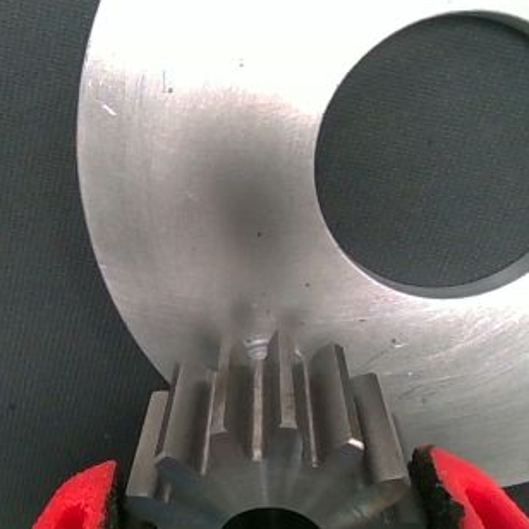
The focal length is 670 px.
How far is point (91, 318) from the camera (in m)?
0.136
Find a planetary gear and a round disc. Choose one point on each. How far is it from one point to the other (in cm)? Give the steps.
Planetary gear: at (272, 521), depth ≈ 9.4 cm
Round disc: at (220, 119), depth ≈ 11.7 cm
Offset across the image ≈ 6.4 cm
Depth offset = 11.7 − 9.4 = 2.3 cm
Distance = √(offset across the image² + depth offset²) = √(6.4² + 2.3²) = 6.8 cm
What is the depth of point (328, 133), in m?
0.121
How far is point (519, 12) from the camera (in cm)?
10.7
